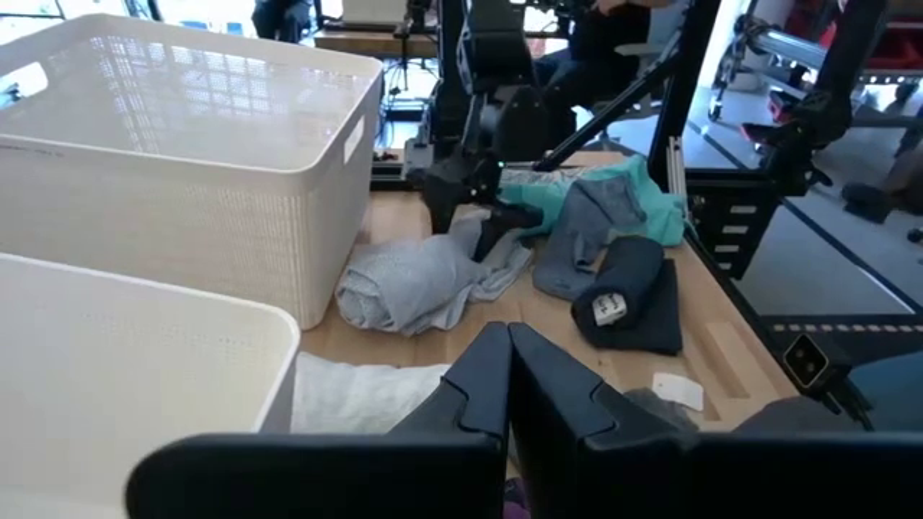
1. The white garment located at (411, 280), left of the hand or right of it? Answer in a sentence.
In the photo, the white garment located at (411, 280) is found to the left of the gripper.
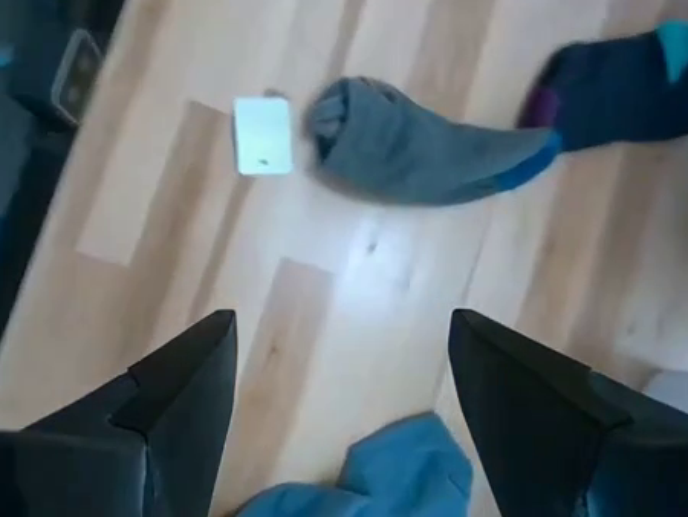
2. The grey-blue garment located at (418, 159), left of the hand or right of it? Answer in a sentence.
In the photo, the grey-blue garment located at (418, 159) is found to the right of the gripper.
